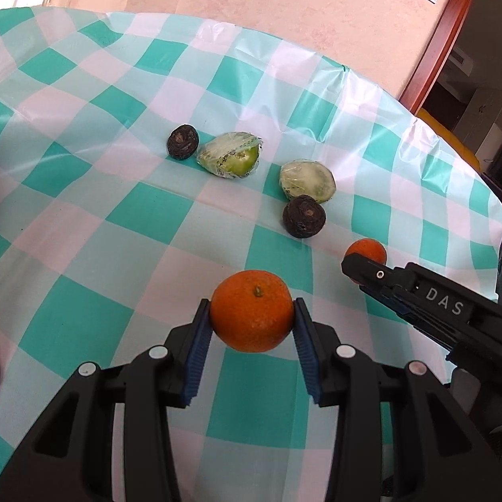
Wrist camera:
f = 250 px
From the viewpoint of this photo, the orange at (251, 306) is 100 millimeters away.
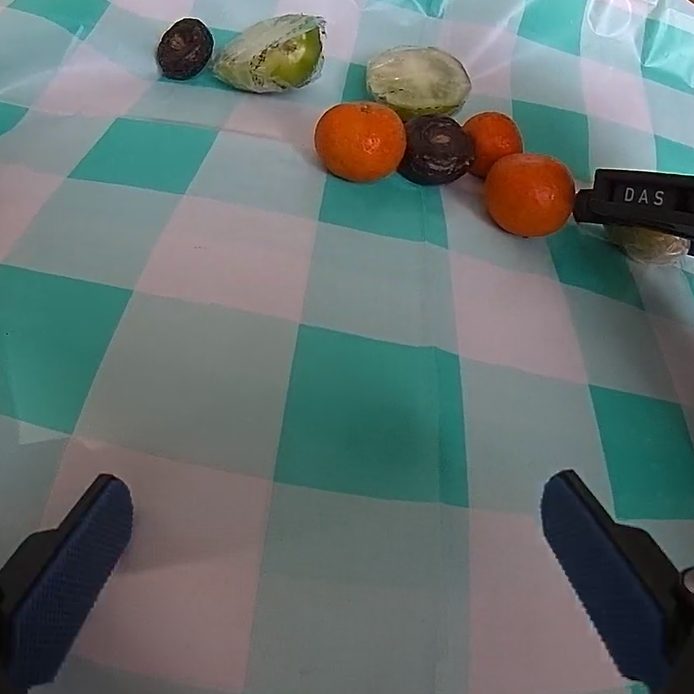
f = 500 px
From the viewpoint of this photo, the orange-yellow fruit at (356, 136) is 206 millimeters away.
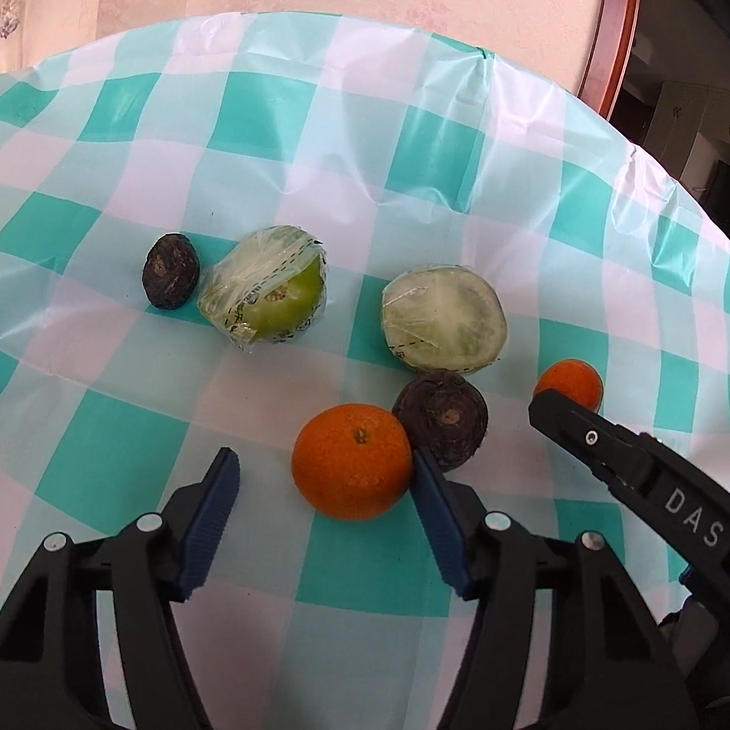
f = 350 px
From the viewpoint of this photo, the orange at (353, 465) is 104 millimeters away.
